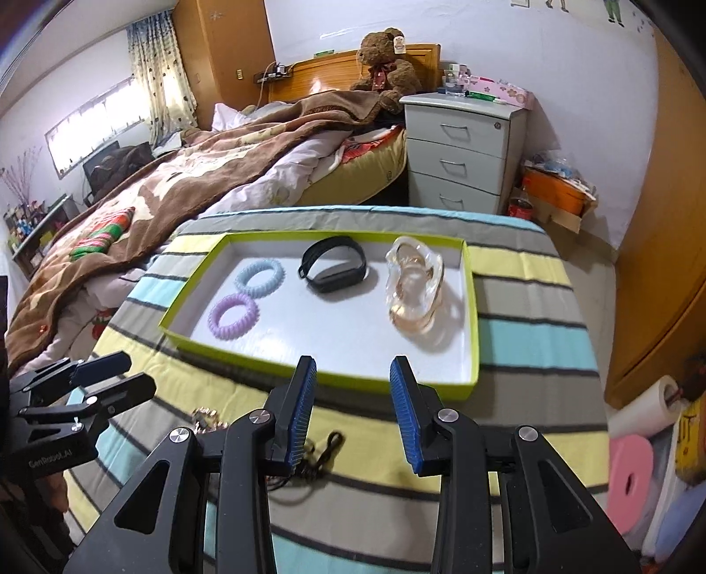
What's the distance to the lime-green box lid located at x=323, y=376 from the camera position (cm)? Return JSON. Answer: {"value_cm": 17.9}
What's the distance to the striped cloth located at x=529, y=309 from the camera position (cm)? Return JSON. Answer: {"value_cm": 21.8}
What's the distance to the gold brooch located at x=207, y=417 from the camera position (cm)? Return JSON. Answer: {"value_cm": 18.3}
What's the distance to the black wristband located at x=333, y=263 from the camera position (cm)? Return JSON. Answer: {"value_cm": 29.0}
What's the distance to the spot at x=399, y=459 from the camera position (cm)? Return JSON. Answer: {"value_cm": 15.5}
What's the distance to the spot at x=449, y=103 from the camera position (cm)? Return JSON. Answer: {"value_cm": 68.5}
